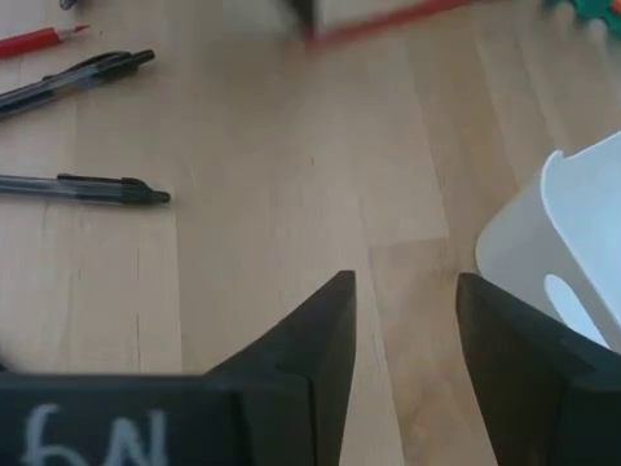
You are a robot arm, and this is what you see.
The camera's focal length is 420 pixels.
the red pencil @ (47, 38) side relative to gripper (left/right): left
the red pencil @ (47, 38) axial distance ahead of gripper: 15.0 cm
